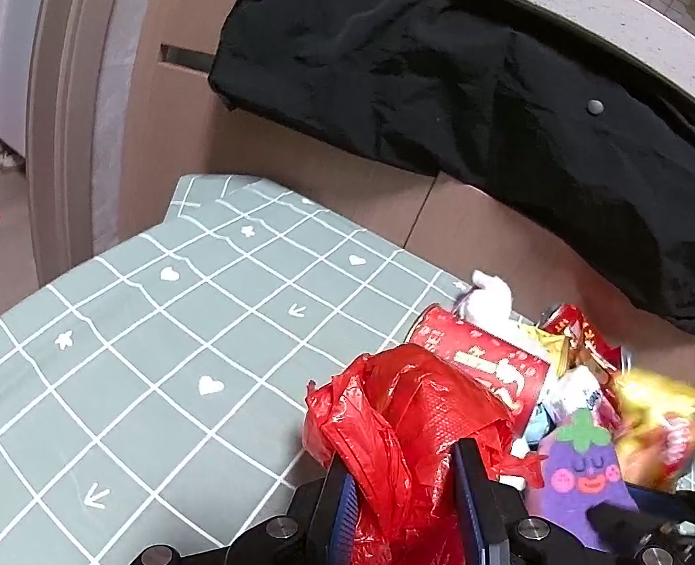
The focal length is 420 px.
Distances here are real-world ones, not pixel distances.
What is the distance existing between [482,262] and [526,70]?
7.80 inches

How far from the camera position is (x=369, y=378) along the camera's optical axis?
0.14 metres

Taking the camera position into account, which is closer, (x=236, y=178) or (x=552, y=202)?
(x=552, y=202)

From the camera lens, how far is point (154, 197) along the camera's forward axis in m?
0.60

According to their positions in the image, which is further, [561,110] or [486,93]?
[486,93]

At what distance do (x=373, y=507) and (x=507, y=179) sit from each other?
33.4cm

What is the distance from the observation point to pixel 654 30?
0.739ft

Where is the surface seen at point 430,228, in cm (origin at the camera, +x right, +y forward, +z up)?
(8.5, 42.4, 5.6)

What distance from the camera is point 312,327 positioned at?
0.30 meters

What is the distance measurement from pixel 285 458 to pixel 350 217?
303 millimetres

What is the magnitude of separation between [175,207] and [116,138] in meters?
0.25

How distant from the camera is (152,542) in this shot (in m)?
0.15

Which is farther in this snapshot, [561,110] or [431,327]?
[561,110]

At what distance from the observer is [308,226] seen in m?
0.41

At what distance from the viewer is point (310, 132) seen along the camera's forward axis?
16.02 inches

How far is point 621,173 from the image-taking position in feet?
0.93

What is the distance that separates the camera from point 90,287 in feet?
0.88

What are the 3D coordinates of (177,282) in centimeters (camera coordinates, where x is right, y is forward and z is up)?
(-12.9, 29.9, 0.3)

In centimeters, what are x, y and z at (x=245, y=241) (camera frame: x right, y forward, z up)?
(-9.2, 36.5, 3.7)

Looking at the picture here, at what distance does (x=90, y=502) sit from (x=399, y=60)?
1.309 ft

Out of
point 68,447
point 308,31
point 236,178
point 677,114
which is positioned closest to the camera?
point 68,447

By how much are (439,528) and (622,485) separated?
171 mm

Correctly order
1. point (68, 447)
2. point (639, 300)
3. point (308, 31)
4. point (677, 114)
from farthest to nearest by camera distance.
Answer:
point (308, 31) → point (639, 300) → point (677, 114) → point (68, 447)
